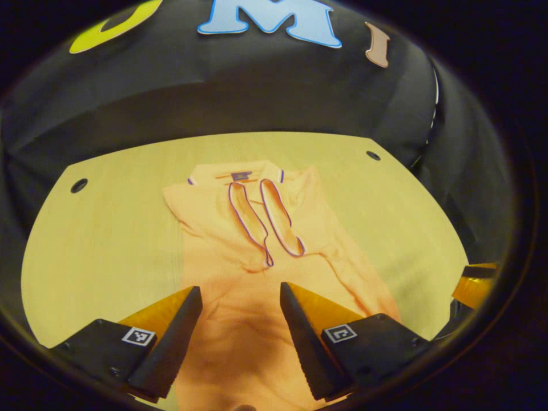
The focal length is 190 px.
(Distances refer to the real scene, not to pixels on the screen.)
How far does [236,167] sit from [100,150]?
47.4 centimetres

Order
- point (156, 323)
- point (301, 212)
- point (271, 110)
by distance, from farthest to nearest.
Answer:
point (271, 110) → point (301, 212) → point (156, 323)

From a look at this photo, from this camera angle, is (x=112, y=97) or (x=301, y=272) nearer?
(x=301, y=272)

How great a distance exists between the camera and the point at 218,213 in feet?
0.884

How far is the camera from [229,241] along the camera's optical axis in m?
0.236

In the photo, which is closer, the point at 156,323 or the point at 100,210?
the point at 156,323

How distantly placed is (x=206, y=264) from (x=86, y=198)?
0.351 m

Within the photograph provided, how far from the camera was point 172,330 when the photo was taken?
6.3 centimetres

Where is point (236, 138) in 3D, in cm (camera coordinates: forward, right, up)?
(47.7, -9.9, 21.5)

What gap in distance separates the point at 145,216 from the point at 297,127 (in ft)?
1.691

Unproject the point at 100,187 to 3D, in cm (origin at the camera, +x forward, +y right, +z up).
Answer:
(27.5, -39.3, 5.2)

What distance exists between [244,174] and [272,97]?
295mm

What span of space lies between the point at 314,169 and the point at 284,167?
6.6cm

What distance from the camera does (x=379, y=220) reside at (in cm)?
31.9

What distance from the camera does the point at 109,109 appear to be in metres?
0.277

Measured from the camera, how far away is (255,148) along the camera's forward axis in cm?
44.9

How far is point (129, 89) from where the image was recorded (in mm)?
265

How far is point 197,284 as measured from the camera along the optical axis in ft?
0.599

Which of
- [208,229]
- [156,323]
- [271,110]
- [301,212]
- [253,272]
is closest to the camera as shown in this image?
[156,323]

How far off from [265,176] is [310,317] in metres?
0.304

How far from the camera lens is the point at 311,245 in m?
0.250

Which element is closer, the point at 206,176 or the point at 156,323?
the point at 156,323

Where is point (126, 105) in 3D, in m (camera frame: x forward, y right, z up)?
(0.299, -0.377, 0.320)
